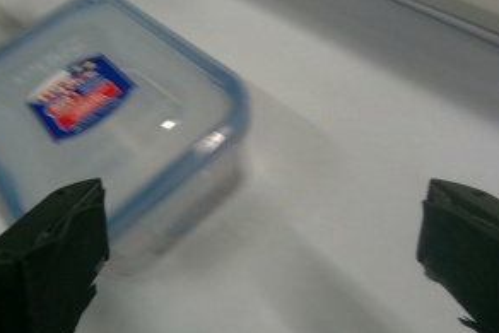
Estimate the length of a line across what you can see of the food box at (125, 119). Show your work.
Actual span ≈ 9.5 cm
Endpoints: (2, 204), (212, 60)
Span in pixels = sqrt((212 - 2)^2 + (204 - 60)^2) = 255 px
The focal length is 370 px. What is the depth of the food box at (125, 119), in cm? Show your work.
Distance = focal length * actual span / span in pixels = 370 * 9.5 / 255 = 13.8 cm
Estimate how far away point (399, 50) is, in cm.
19.7
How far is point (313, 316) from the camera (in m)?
0.139
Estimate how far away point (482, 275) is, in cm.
7.1
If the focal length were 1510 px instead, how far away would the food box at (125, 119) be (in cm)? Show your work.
Distance = focal length * actual span / span in pixels = 1510 * 9.5 / 255 = 56.3 cm
